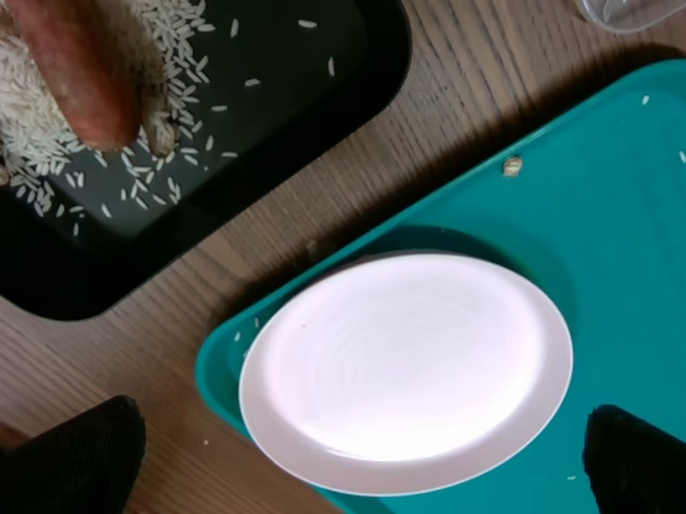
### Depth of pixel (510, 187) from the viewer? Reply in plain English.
From the lens, pixel (510, 187) is about 221 millimeters away.

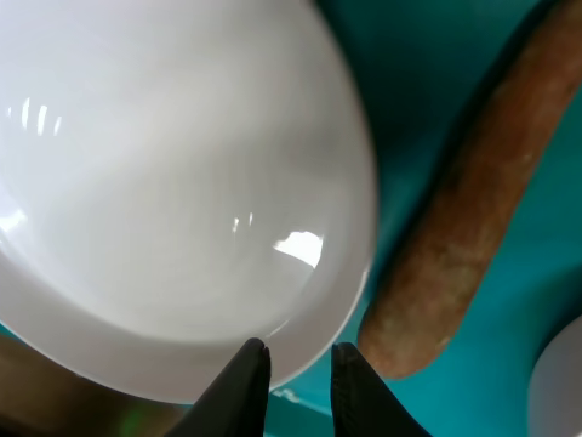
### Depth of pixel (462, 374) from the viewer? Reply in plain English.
From the lens, pixel (462, 374) is about 156 millimeters away.

